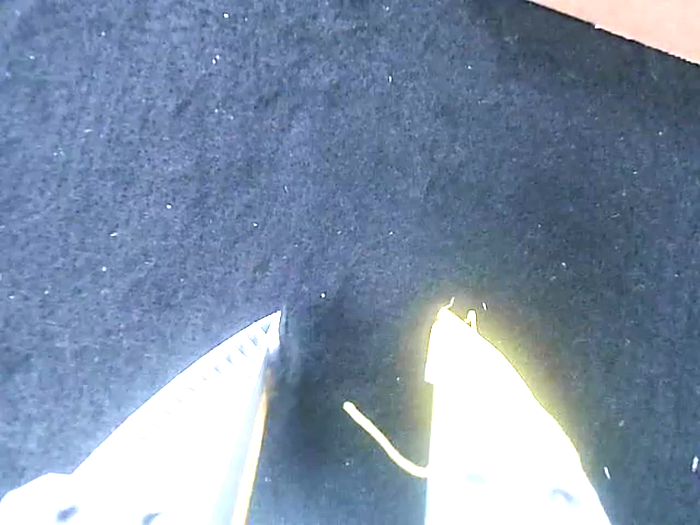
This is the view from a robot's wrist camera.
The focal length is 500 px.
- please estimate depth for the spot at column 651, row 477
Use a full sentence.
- The spot at column 651, row 477 sits 15.4 centimeters from the camera.
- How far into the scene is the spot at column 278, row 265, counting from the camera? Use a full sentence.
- From the lens, the spot at column 278, row 265 is about 16.4 centimeters away.
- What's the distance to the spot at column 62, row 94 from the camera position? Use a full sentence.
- The spot at column 62, row 94 appears at a camera distance of 17.5 centimeters.
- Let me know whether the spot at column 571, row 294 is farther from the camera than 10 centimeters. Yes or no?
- yes
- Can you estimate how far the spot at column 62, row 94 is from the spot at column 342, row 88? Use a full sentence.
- The spot at column 62, row 94 lies at a distance from the spot at column 342, row 88 of about 9.8 centimeters.
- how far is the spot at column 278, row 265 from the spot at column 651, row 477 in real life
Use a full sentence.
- The real-world distance between the spot at column 651, row 477 and the spot at column 278, row 265 is approximately 13.4 centimeters.
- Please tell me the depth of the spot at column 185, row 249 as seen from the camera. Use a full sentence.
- From where the picture was taken, the spot at column 185, row 249 is about 16.5 centimeters away.
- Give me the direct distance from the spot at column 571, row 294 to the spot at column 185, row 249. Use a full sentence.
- Measured point to point, the spot at column 571, row 294 and the spot at column 185, row 249 are 12.8 centimeters apart.
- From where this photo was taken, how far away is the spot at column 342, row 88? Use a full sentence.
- The distance from the camera to the spot at column 342, row 88 comes out to 17.7 centimeters.
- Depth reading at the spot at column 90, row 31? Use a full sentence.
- The spot at column 90, row 31 has a depth from the camera of 18.1 centimeters.
